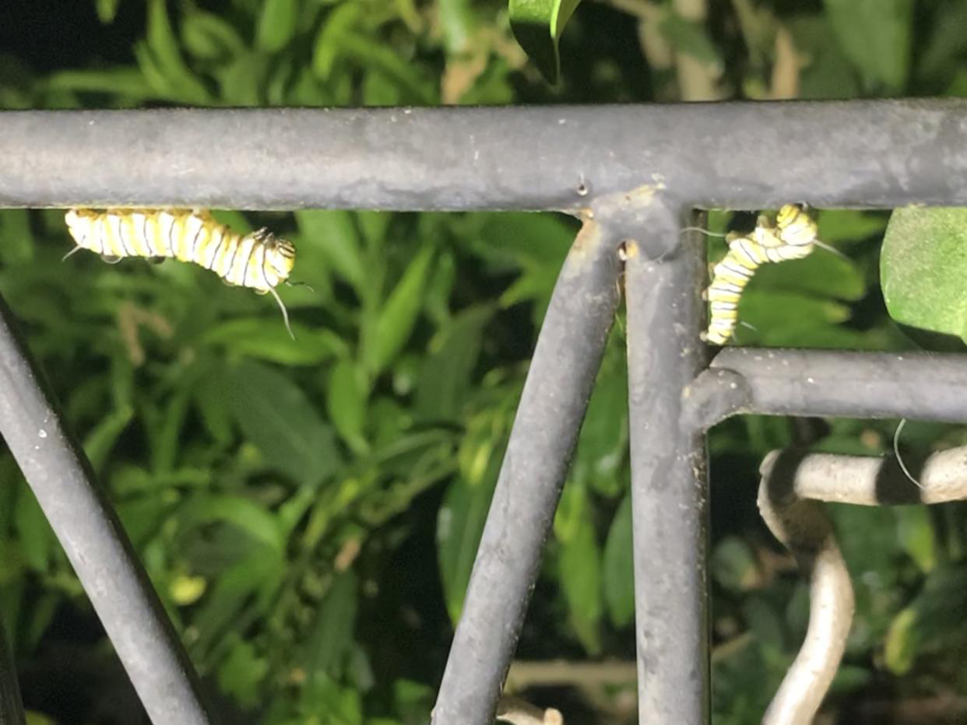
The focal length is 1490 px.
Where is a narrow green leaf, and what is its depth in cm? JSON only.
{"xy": [581, 572], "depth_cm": 44.0}
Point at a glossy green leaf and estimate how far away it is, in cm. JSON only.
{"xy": [620, 566], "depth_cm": 43.2}
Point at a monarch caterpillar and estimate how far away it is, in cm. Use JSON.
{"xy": [188, 243], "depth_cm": 24.4}
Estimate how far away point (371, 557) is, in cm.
47.5
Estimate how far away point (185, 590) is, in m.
0.487
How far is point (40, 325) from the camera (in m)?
0.518
